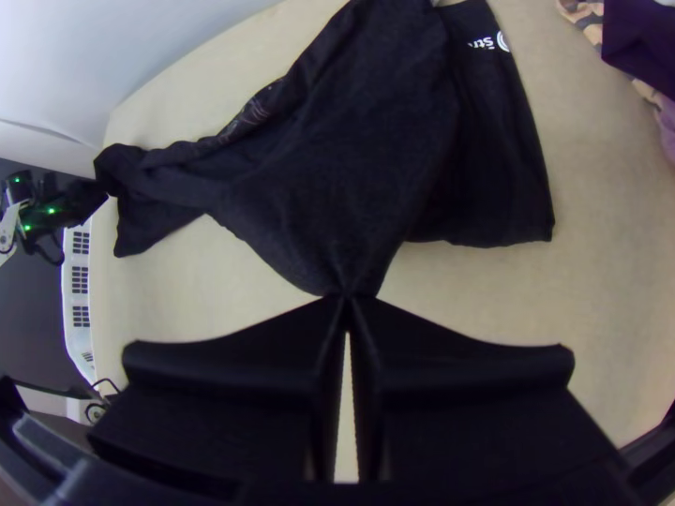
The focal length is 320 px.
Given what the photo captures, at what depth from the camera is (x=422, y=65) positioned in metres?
0.22

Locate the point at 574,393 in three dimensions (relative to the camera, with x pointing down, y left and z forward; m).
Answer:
(0.111, -0.171, 0.174)

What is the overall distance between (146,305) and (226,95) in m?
0.35

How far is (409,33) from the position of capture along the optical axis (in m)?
0.23

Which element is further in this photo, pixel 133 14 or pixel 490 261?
pixel 133 14

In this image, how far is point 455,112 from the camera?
215 millimetres

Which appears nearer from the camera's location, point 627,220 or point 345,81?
point 627,220

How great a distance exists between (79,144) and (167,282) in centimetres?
92.9

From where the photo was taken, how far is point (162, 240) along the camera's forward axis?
0.43 meters

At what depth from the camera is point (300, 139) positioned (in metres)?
0.28

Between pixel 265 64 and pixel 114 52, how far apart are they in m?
0.40

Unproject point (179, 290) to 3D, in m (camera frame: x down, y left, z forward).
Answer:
(0.055, 0.214, 0.400)

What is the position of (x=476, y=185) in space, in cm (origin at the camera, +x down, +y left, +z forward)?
(-4.7, -10.0, 21.2)

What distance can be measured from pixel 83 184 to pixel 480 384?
0.62 m

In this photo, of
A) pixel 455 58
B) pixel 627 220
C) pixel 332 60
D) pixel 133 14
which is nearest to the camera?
pixel 627 220

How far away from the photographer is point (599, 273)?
0.17 meters

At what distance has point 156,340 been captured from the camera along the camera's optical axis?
0.44 metres

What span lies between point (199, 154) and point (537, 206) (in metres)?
0.36

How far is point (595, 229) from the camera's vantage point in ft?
0.57

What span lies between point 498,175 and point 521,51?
0.12m

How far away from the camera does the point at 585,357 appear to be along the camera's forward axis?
0.17 metres

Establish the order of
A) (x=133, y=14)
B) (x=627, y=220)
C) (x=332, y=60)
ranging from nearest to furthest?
(x=627, y=220) < (x=332, y=60) < (x=133, y=14)

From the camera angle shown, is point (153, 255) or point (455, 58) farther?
point (153, 255)
